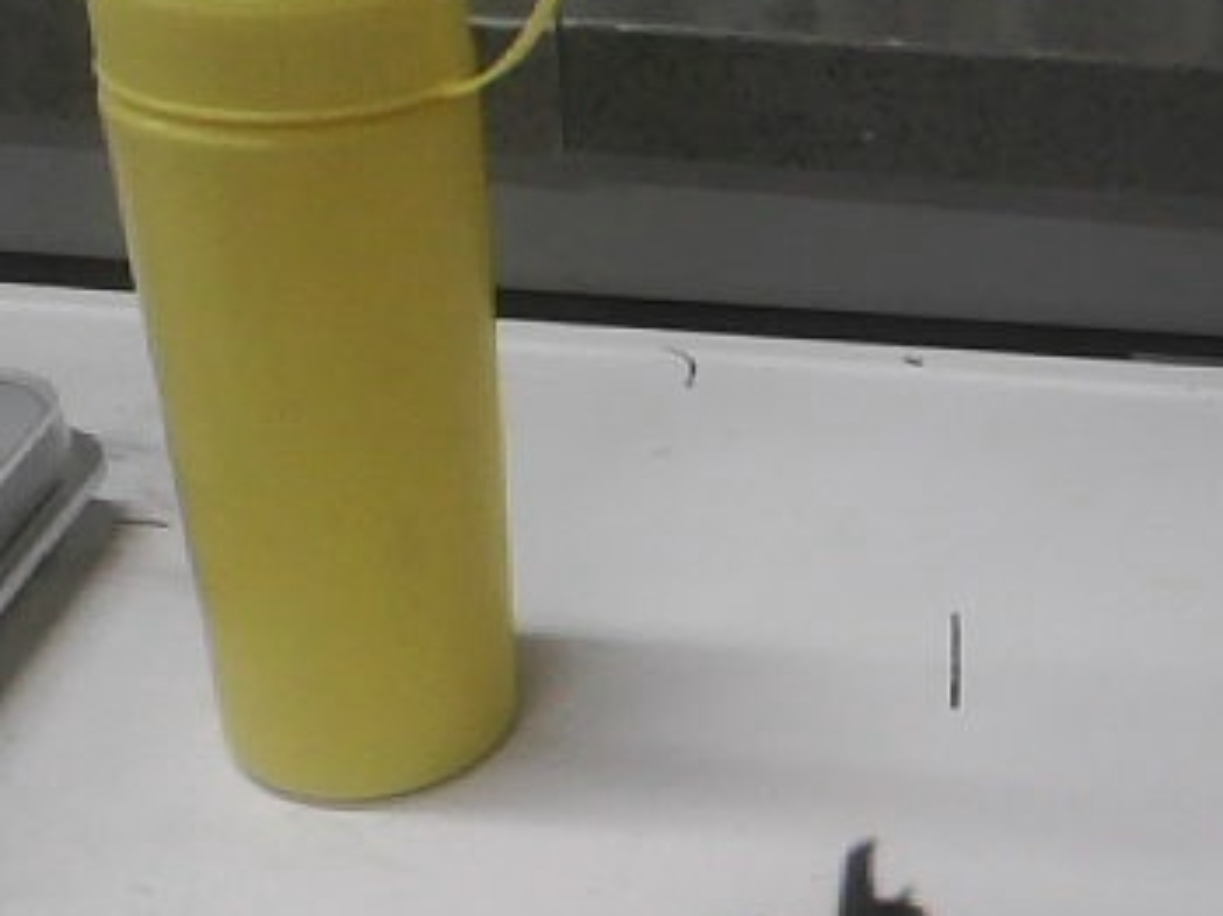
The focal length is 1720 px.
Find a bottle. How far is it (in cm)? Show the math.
Position in the image: (277, 22)
Edges: (146, 309), (489, 266)
Apparent span = sqrt((489 - 146)^2 + (309 - 266)^2) = 346 px
Real span: about 5.7 cm
Depth = focal length * real span / apparent span = 1720 * 5.7 / 346 = 28.3 cm
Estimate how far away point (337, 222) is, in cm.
27.5
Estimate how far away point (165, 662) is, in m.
0.39
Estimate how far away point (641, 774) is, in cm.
36.0
